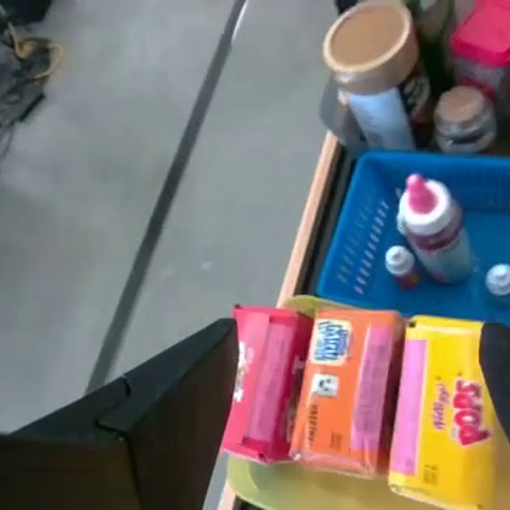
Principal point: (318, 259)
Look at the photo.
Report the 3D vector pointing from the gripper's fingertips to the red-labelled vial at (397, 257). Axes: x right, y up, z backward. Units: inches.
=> [1.6, 0.8, -7.6]
